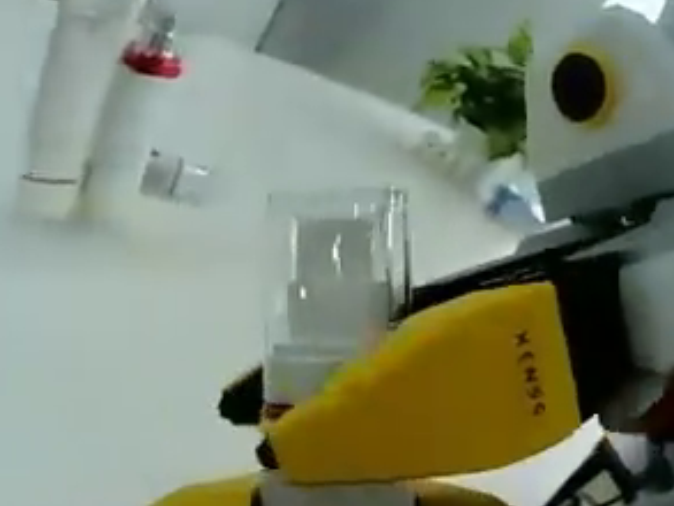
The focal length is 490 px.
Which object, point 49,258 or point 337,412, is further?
point 49,258

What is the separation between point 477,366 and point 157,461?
19.8 cm

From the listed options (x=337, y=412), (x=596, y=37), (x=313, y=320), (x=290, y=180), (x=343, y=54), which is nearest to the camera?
(x=337, y=412)

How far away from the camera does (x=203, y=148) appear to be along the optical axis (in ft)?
1.762

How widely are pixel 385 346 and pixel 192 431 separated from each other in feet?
0.658

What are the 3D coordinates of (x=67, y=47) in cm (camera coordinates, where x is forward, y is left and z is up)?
(23.7, 15.9, 12.2)

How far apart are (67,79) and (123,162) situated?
73 millimetres

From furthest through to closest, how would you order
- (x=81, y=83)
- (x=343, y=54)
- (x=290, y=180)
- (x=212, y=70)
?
1. (x=343, y=54)
2. (x=212, y=70)
3. (x=290, y=180)
4. (x=81, y=83)

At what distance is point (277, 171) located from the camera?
58.9 centimetres

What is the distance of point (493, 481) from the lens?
306 millimetres

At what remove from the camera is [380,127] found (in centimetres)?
113.3

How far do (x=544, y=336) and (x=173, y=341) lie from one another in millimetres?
252

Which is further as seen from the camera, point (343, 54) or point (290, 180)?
point (343, 54)

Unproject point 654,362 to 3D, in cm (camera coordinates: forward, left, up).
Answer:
(7.4, -5.9, -2.0)

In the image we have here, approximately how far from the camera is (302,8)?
10.830ft

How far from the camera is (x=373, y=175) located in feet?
2.508

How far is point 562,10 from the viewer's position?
2.138m

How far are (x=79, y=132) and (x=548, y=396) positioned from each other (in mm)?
305

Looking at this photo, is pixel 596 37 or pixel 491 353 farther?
pixel 596 37

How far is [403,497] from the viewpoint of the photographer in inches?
3.08

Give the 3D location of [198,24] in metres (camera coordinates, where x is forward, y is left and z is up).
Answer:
(2.460, 0.783, 1.297)

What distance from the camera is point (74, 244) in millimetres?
301

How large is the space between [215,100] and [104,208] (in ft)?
1.418
